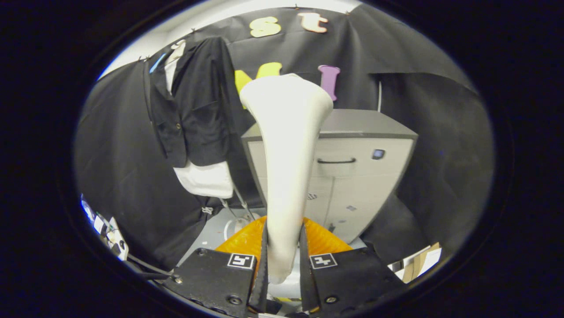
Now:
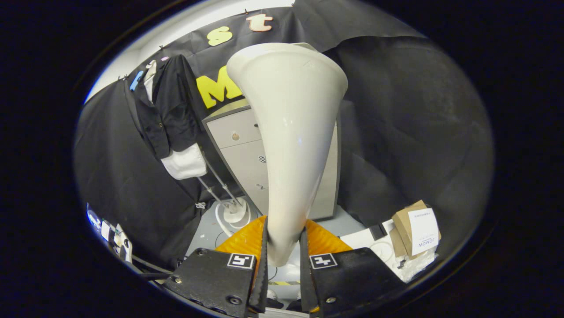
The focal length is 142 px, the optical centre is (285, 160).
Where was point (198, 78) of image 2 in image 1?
[236, 71]
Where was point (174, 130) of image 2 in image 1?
[196, 138]
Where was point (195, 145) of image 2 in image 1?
[224, 163]
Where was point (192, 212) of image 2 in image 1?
[197, 216]
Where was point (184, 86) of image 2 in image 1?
[219, 79]
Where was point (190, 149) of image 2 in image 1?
[215, 167]
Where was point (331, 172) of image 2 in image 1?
[372, 212]
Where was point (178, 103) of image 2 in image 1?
[207, 102]
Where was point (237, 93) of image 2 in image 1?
hidden
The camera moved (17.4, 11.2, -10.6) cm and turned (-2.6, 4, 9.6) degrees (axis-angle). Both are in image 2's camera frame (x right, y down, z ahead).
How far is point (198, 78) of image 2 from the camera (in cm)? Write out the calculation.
Match in image 1: (236, 71)
Lens distortion: too large to triangulate
Estimated depth ≈ 70.0 cm
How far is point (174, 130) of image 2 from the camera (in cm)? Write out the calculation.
Match in image 1: (196, 138)
Lens distortion: too large to triangulate
Estimated depth ≈ 50.8 cm
